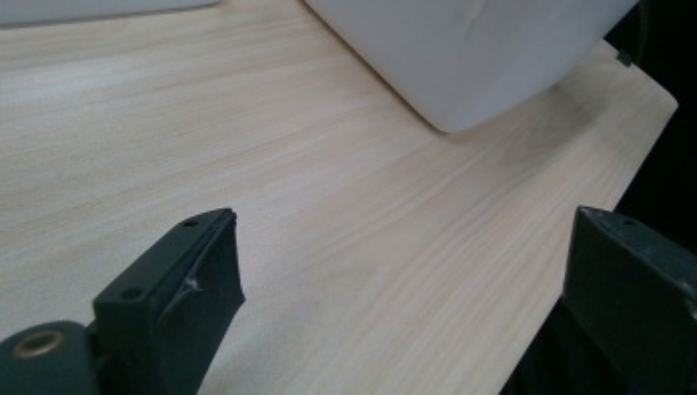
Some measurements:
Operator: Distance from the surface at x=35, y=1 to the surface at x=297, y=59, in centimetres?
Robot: 13.6 centimetres
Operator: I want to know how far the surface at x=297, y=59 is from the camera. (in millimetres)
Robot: 279 millimetres
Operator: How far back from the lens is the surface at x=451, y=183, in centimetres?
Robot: 26.0 centimetres
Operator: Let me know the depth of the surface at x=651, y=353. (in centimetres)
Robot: 7.2 centimetres
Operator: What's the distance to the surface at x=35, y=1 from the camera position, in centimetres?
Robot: 21.6 centimetres
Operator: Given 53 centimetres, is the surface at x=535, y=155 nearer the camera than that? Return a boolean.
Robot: true
